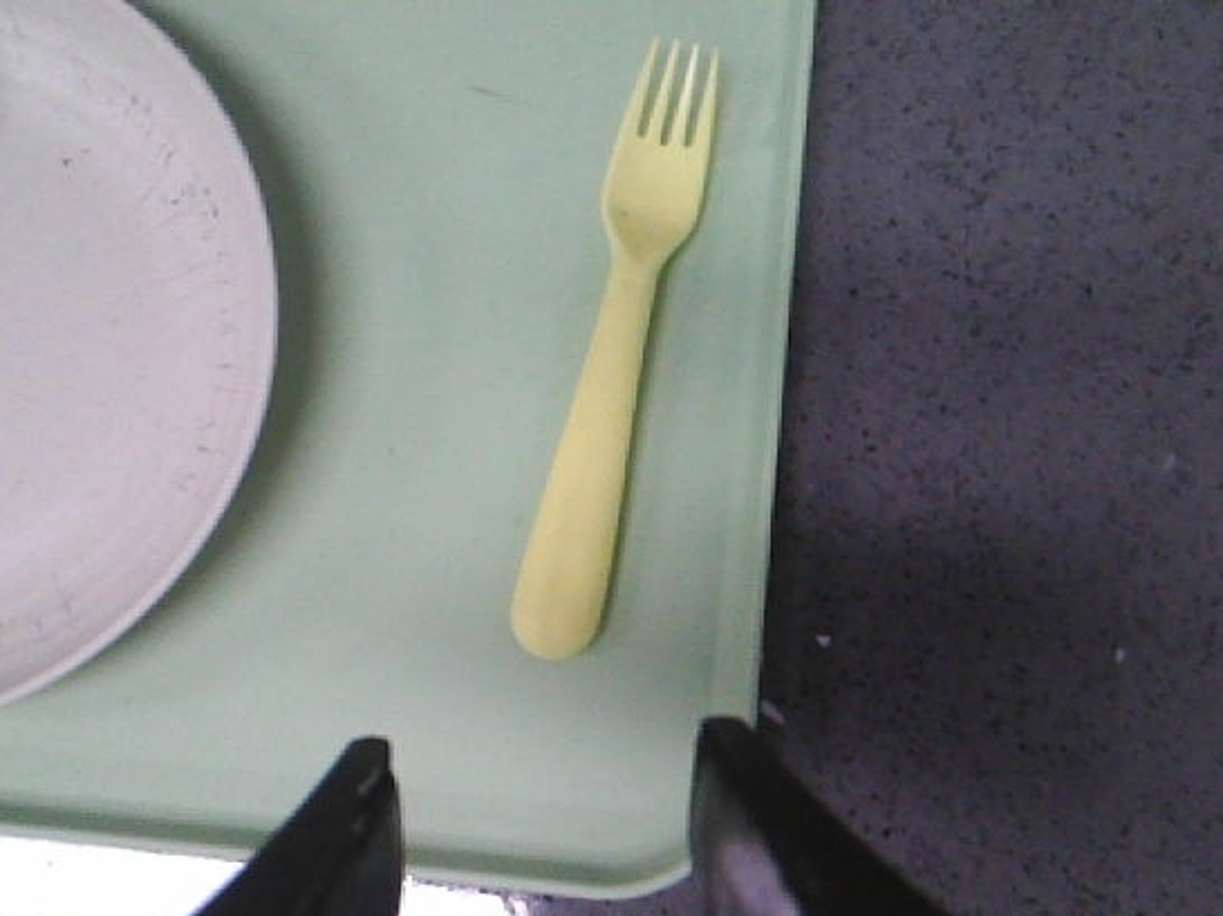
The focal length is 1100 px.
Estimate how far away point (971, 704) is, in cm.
27.5
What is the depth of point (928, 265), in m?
0.290
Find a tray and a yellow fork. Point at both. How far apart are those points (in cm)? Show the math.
Tray: at (428, 139), depth ≈ 29.4 cm
Yellow fork: at (652, 189), depth ≈ 28.6 cm
Offset across the image ≈ 6.1 cm
Depth offset = 29.4 − 28.6 = 0.8 cm
Distance = √(offset across the image² + depth offset²) = √(6.1² + 0.8²) = 6.2 cm
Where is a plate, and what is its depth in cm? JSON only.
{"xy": [61, 359], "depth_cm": 28.3}
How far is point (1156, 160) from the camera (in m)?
0.293
